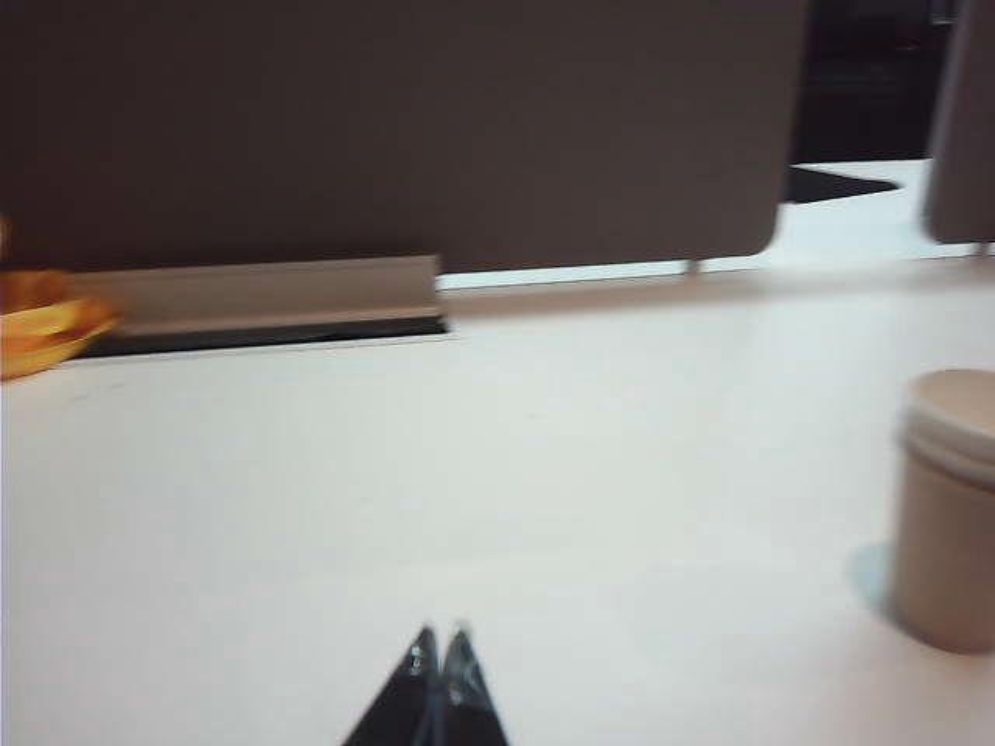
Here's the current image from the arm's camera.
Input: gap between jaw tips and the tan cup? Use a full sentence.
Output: The gap between the jaw tips and the tan cup is about 29.6 centimeters.
